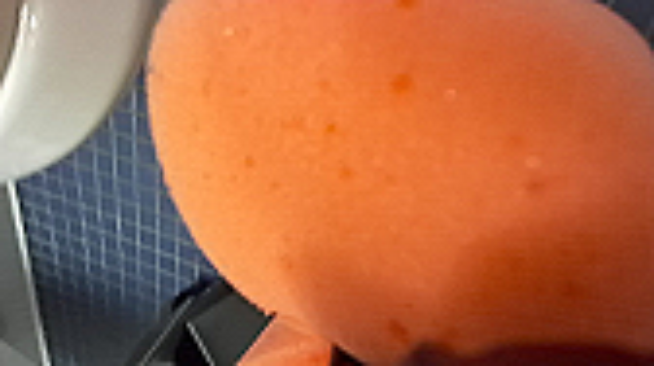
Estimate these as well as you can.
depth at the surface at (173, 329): 47.3 centimetres.
